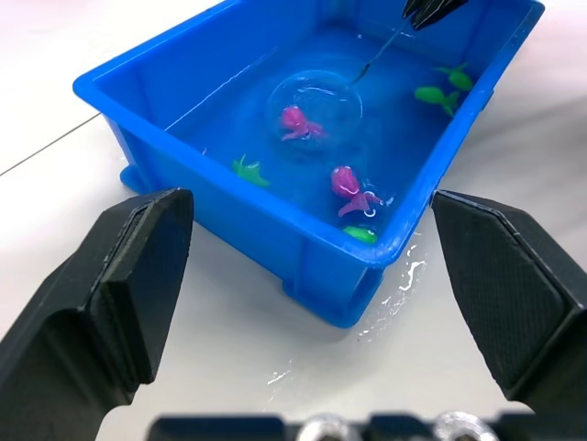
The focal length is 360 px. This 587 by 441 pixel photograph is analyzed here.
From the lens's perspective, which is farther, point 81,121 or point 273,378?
point 81,121

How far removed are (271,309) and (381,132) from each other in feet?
0.530

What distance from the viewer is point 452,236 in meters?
0.088

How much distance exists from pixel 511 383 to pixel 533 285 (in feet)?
0.068

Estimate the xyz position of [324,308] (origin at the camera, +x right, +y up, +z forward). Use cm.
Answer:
(1.8, -5.0, 20.2)

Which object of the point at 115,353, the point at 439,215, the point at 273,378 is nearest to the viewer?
the point at 115,353

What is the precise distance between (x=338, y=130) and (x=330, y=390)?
0.186m

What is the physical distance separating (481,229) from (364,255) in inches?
2.62

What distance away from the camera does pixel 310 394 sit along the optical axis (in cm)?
18.6

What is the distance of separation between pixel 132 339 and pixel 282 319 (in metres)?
0.151

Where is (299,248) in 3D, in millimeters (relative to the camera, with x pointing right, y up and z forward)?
(4, -14, 167)

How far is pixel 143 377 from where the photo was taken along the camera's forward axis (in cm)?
6.8

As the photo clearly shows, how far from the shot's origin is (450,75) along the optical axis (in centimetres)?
32.2

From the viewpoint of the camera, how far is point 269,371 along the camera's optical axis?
0.628 feet

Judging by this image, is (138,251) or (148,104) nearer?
(138,251)

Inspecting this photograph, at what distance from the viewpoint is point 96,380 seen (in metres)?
0.060

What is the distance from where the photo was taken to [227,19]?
0.260 metres

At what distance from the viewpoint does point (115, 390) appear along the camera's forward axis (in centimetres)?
6.4

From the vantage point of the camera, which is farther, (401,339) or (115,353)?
(401,339)

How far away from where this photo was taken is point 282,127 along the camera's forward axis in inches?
10.98

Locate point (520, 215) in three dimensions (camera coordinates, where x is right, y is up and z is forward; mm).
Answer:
(46, 1, 72)

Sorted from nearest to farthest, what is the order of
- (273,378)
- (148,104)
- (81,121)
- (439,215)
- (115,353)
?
(115,353) → (439,215) → (273,378) → (148,104) → (81,121)

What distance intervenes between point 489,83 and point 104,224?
0.230 metres
